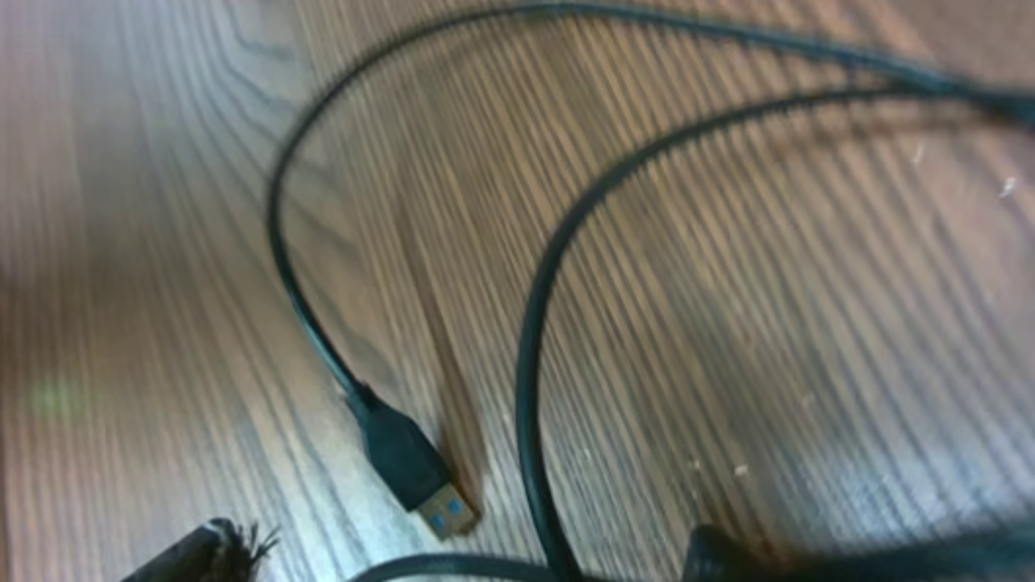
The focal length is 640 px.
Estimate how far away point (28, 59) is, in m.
0.328
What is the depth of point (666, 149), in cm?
17.9
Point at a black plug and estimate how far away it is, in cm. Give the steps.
Position in the image: (409, 463)
Edges: (356, 393), (460, 532)
Size in pixels = √((460 - 356)² + (532 - 393)²) = 174 px
Real size ≈ 5.3 cm
Depth = focal length × real size / size in pixels = 640 × 5.3 / 174 = 19.5 cm
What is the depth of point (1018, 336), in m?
0.137
